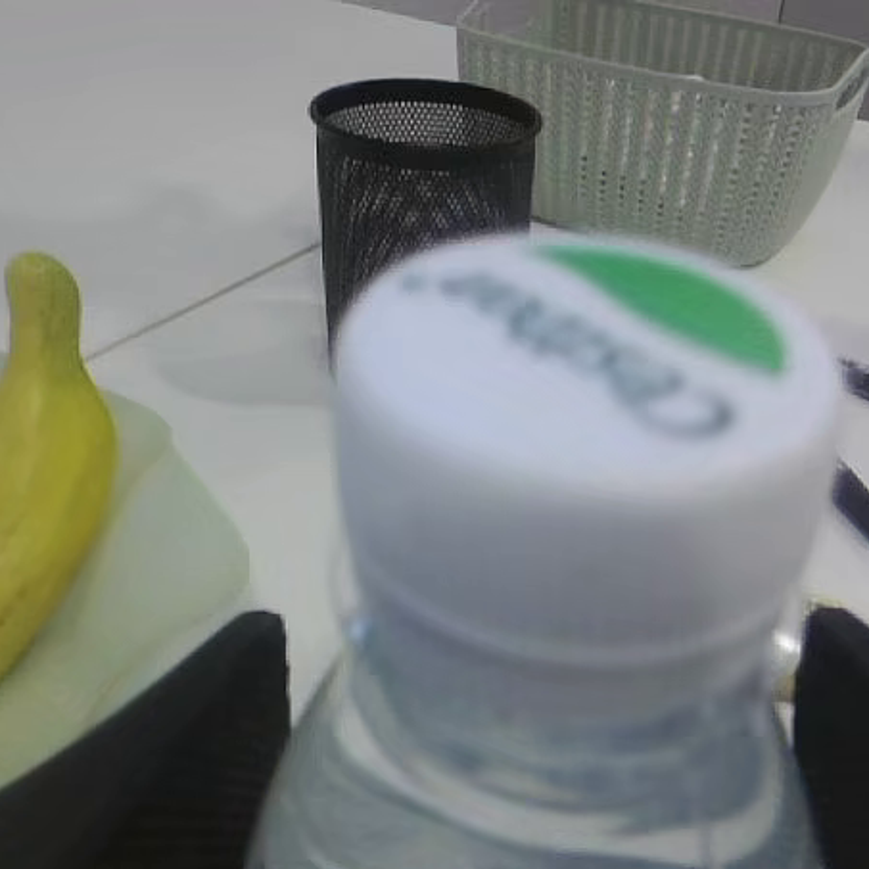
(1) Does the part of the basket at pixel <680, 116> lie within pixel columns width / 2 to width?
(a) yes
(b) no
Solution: a
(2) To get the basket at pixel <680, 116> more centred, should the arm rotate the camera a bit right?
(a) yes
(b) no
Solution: a
